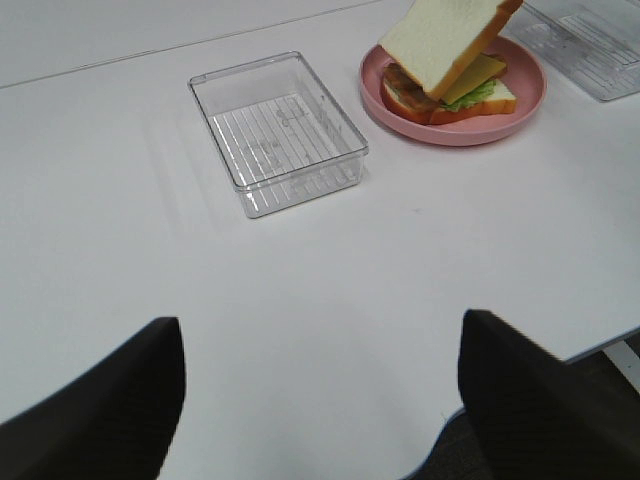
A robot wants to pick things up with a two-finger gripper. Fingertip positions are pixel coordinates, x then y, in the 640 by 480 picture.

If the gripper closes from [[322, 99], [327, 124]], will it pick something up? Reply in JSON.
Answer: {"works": false, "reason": "too_narrow"}

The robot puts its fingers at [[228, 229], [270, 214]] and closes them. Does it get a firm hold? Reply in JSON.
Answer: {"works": false, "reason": "slips"}

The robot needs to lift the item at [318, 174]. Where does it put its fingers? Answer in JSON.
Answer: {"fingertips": [[310, 126], [355, 117]]}

